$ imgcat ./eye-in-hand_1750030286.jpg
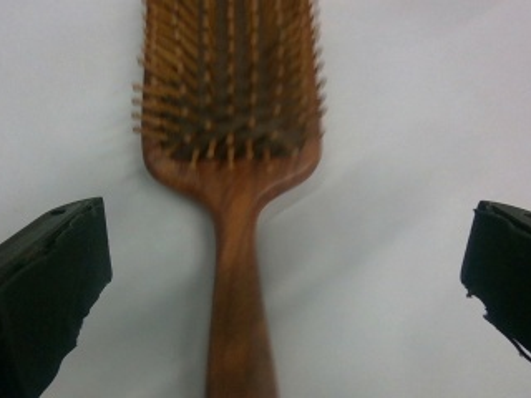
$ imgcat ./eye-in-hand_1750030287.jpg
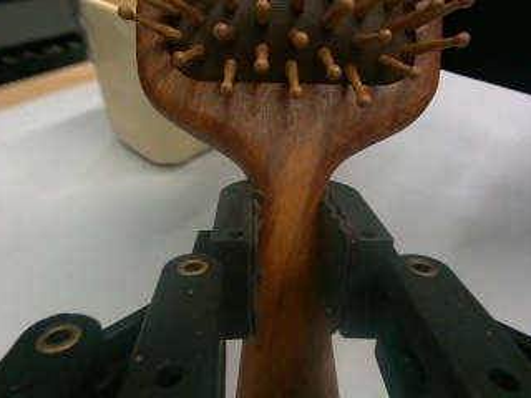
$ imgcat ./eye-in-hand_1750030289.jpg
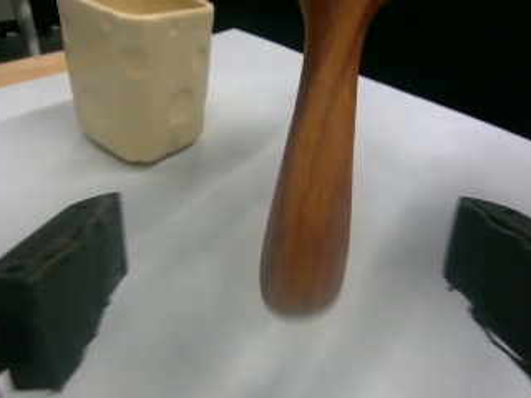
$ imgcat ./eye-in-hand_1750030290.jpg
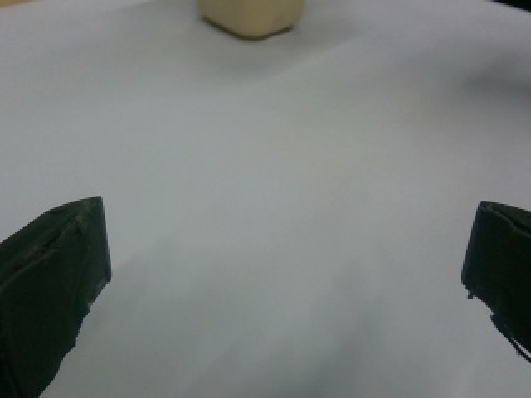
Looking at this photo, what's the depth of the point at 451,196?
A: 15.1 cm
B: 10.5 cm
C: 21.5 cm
C

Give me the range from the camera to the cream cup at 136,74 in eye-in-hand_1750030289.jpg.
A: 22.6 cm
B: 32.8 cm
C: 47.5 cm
A

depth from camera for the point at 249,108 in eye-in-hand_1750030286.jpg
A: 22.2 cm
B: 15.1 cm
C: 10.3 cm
B

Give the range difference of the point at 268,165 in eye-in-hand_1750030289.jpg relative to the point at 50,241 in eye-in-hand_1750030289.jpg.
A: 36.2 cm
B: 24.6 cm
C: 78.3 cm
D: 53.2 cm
B

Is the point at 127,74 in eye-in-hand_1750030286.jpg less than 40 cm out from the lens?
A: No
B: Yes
B

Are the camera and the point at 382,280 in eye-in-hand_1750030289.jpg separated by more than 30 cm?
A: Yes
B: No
B

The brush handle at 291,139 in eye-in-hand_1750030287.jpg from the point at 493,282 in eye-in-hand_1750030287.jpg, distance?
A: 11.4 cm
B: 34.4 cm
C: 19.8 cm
C

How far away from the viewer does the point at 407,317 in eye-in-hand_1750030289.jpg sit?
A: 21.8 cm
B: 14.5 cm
A

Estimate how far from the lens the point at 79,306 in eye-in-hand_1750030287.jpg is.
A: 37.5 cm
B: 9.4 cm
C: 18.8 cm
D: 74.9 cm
C

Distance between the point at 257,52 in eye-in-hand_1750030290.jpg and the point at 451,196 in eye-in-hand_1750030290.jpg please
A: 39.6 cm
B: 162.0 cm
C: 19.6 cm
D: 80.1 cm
C

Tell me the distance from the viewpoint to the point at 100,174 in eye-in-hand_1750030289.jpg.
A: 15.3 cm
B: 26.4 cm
B

